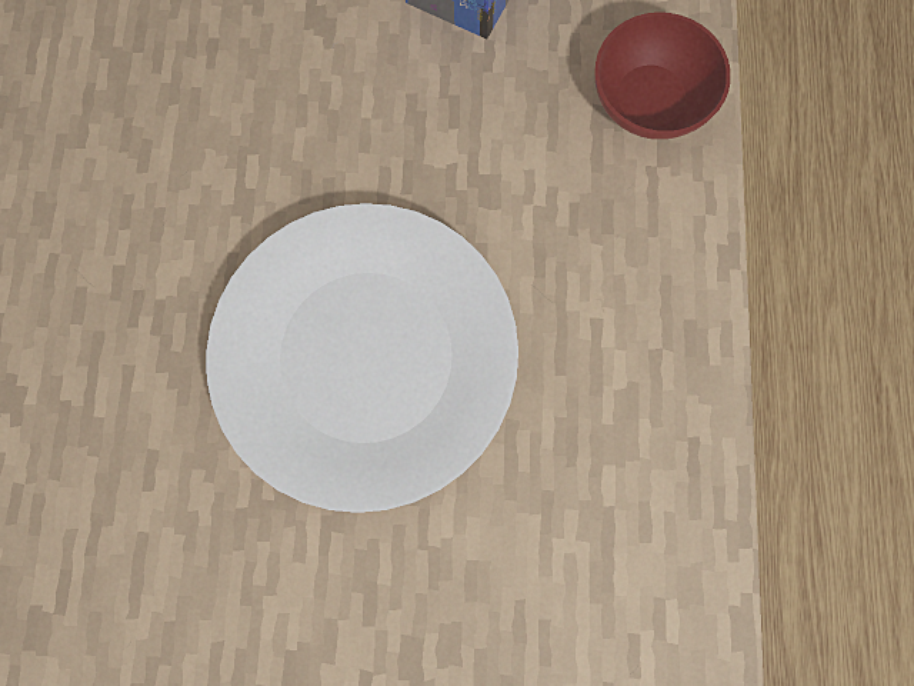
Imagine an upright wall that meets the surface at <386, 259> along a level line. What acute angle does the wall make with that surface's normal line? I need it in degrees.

20

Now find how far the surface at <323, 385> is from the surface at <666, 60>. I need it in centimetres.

36.0

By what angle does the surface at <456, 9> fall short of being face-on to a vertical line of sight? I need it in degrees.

90

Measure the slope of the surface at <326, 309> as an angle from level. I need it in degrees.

0

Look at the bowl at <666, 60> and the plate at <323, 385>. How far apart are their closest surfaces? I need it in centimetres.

13.9

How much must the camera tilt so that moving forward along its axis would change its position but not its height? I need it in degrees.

79

